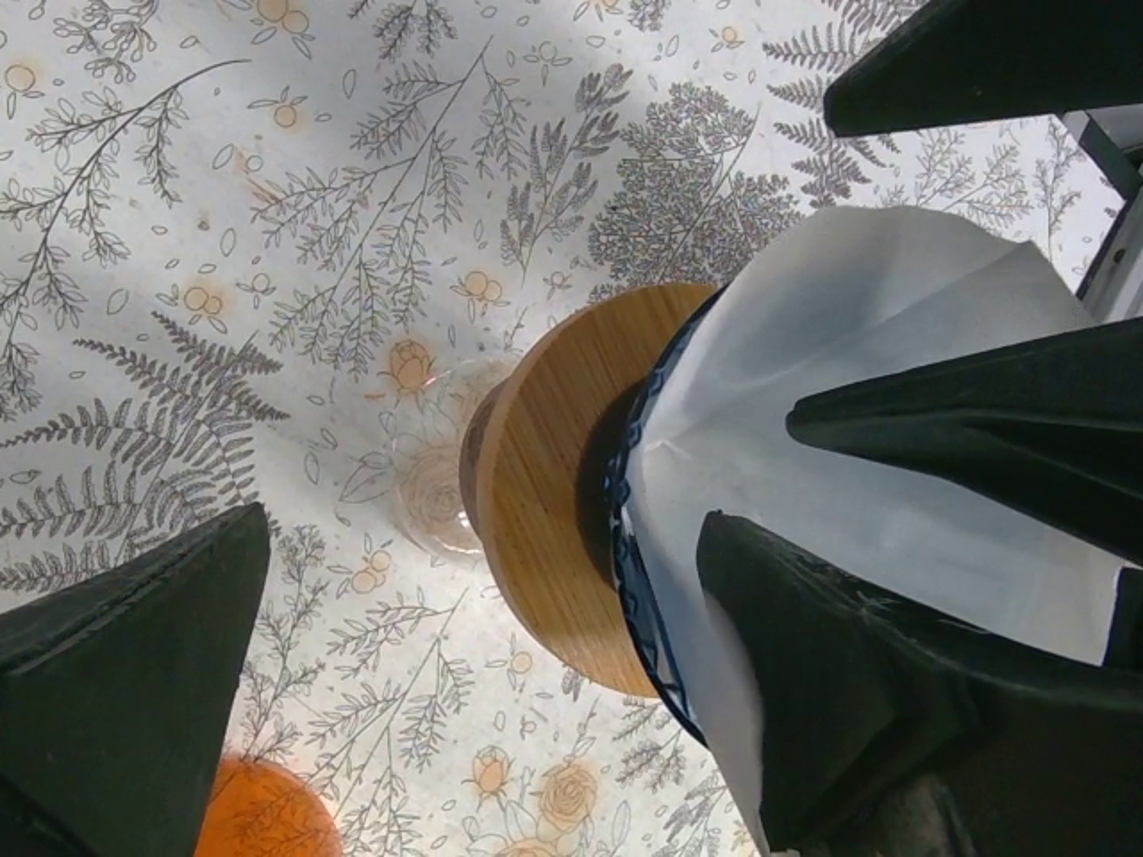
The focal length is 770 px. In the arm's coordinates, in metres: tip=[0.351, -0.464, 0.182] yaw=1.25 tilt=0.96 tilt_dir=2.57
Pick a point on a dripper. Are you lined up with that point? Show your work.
Dripper: at (559, 482)
Spot straight below the gripper: (352, 500)
Gap right in the image ≈ 0.024 m
Gap up in the image ≈ 0.009 m
Image right, in the arm's axes = (cos(yaw), sin(yaw)) = (cos(1.25), sin(1.25)) = (0.315, 0.949)
Image up, in the arm's axes = (-sin(yaw), cos(yaw)) = (-0.949, 0.315)
Move = gap right · image right + gap up · image up = 0.024 · (0.315, 0.949) + 0.009 · (-0.949, 0.315) = (-0.001, 0.026) m
Goal = tip + move = (0.351, -0.464) + (-0.001, 0.026) = (0.350, -0.438) m
Length of the move = √((-0.001)² + 0.026²) = 0.026 m
Lined up (within 0.02 m)? 0.026 ≥ 0.02, so no
